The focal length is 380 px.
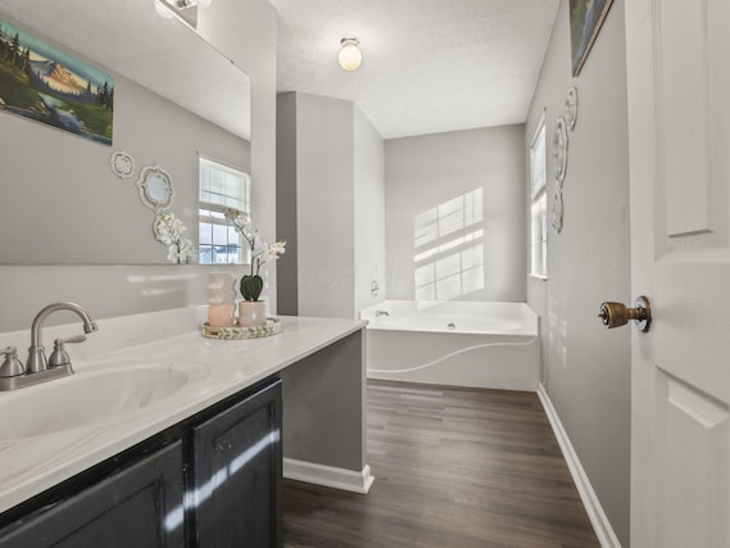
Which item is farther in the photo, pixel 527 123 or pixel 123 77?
pixel 527 123

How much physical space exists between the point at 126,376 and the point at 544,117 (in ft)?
10.4

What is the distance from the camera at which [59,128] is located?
1.05 metres

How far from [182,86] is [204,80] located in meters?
0.14

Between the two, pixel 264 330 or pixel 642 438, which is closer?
pixel 642 438

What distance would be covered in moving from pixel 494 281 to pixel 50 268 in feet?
13.5

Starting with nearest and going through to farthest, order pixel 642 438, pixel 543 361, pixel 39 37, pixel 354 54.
pixel 642 438 < pixel 39 37 < pixel 354 54 < pixel 543 361

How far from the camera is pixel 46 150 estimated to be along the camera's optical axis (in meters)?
1.02

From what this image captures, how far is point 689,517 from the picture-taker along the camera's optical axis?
0.59 meters

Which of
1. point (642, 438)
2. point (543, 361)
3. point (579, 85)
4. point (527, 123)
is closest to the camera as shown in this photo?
point (642, 438)

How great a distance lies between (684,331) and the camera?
61cm

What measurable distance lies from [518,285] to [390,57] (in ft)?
9.10

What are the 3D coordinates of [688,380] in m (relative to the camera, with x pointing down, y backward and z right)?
(0.16, -0.60, 0.49)

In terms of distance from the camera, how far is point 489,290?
440 centimetres

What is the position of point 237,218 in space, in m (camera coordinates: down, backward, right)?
(-0.24, -1.64, -0.56)

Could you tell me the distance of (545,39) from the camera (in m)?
2.61

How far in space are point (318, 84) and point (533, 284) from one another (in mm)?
2704

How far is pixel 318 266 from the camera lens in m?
3.51

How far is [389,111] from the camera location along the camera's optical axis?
381cm

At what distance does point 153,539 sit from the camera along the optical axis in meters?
0.69

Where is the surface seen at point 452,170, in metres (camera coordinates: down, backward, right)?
(-1.23, -4.52, 1.02)

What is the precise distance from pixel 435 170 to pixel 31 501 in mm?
4536

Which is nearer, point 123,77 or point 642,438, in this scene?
point 642,438
